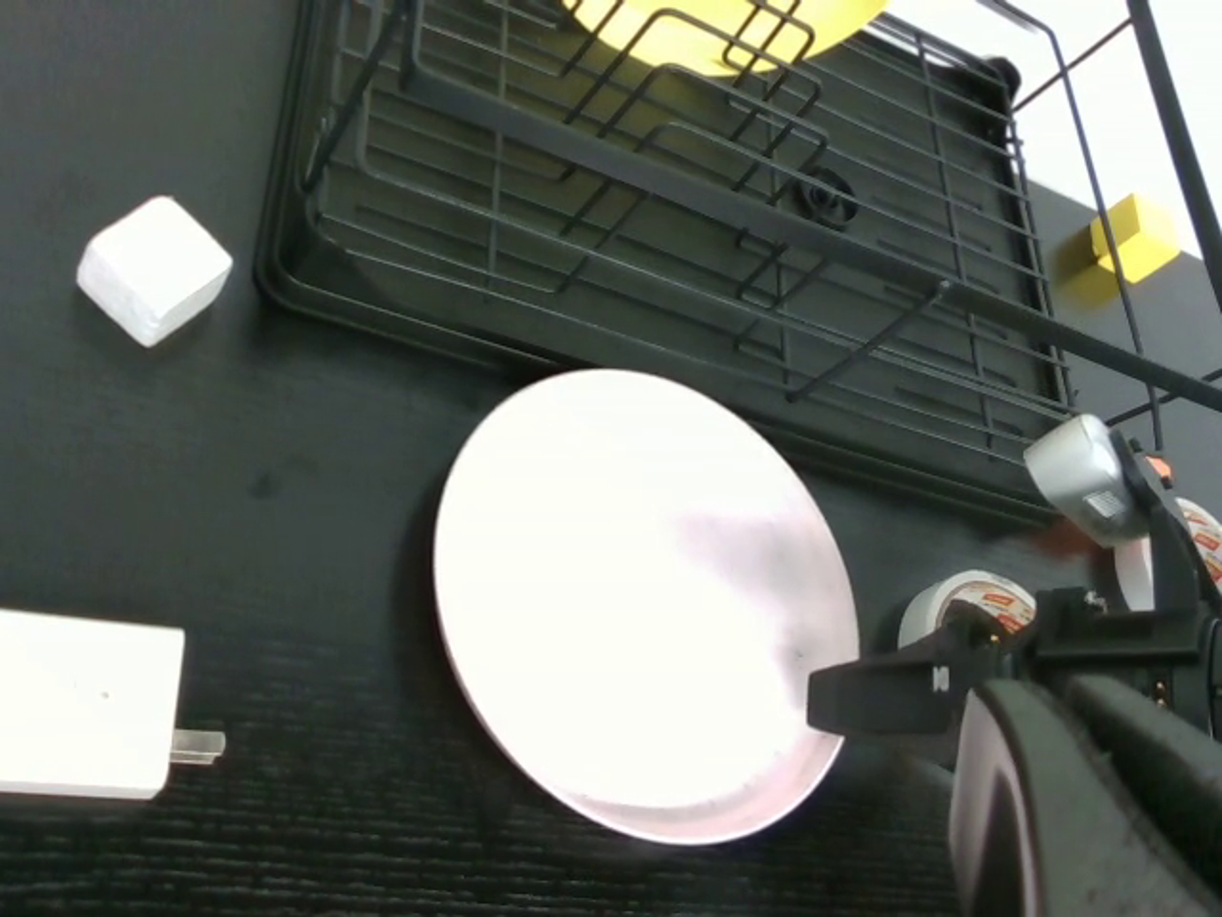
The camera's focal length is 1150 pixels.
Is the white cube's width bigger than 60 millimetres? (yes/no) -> no
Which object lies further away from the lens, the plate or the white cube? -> the plate
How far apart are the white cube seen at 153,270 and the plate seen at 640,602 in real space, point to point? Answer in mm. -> about 223 millimetres
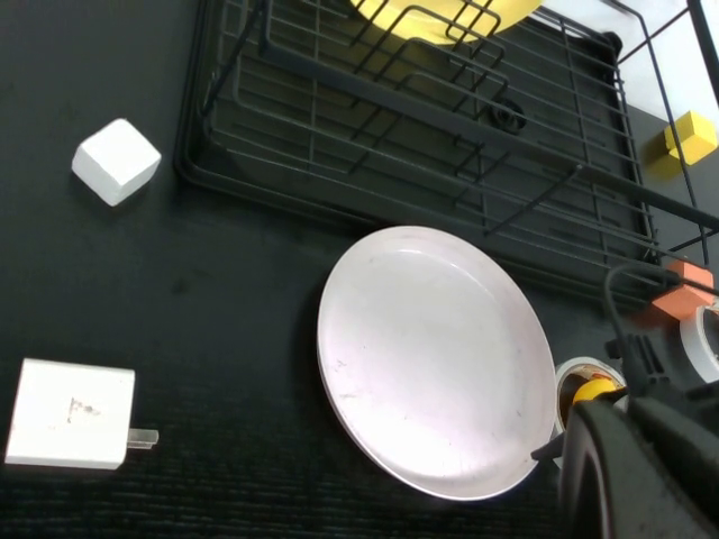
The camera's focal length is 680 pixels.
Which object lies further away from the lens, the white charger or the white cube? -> the white cube
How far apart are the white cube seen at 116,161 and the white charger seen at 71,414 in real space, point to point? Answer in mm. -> about 157 millimetres
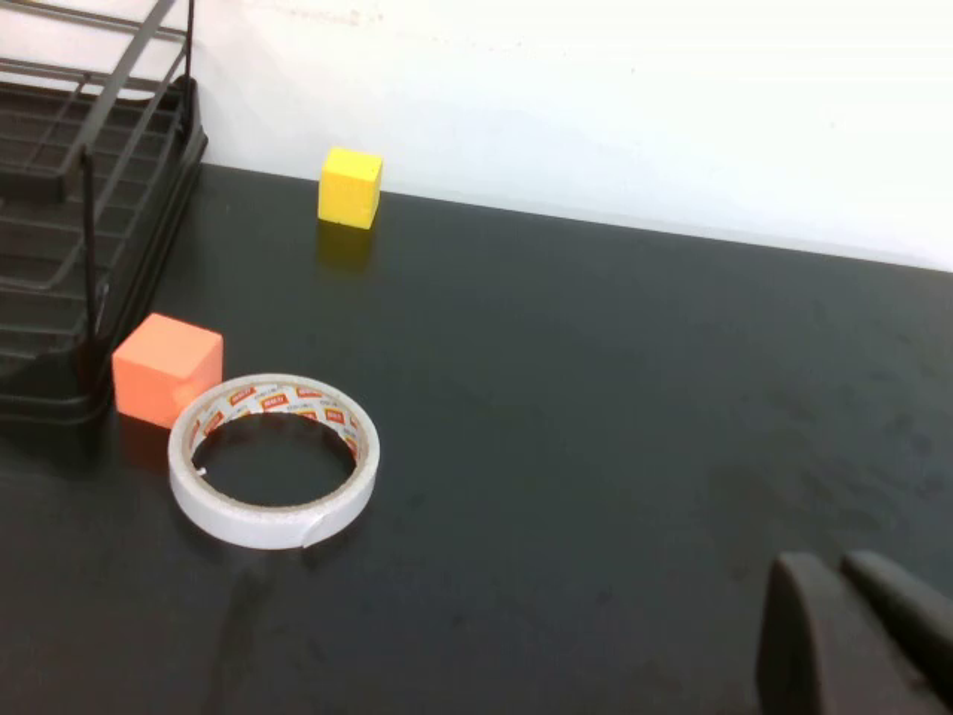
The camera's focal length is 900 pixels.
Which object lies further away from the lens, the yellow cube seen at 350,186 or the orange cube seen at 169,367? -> the yellow cube
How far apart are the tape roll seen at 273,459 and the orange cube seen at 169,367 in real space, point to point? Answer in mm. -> about 64 millimetres
